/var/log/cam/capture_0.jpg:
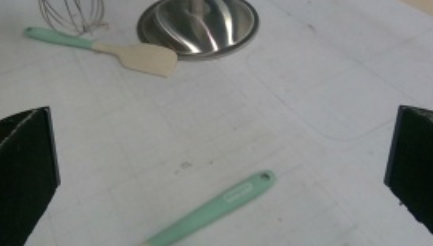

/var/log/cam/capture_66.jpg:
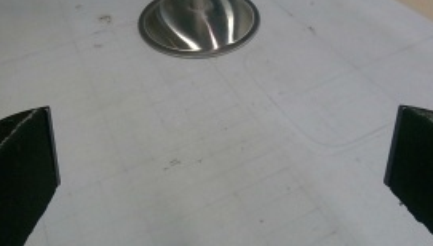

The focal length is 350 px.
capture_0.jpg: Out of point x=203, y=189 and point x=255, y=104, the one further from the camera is point x=255, y=104.
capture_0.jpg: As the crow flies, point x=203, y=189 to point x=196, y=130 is 5.9 centimetres.
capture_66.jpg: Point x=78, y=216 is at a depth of 26.0 centimetres.
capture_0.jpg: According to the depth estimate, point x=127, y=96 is 33.8 centimetres from the camera.
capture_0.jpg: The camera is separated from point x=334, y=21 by 41.4 centimetres.
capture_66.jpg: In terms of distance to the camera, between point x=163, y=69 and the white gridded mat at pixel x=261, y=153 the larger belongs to point x=163, y=69.
